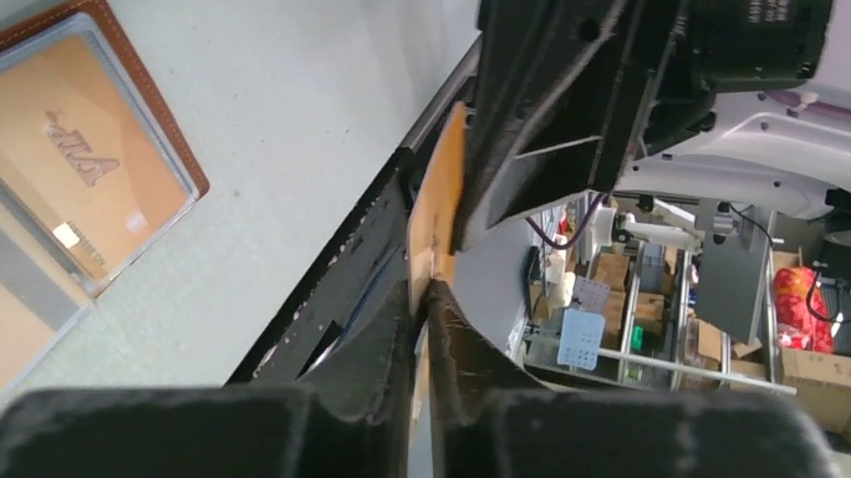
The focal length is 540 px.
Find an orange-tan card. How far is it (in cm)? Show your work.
Position in the image: (46, 122)
Opposite edges: (6, 70), (152, 236)
Size in pixels = √((152 - 6)² + (236 - 70)²) = 221 px
True size ≈ 8.4 cm
Depth = focal length × true size / size in pixels = 540 × 8.4 / 221 = 20.5 cm
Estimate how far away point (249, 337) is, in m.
0.329
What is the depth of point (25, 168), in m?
0.192
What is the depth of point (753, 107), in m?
0.328
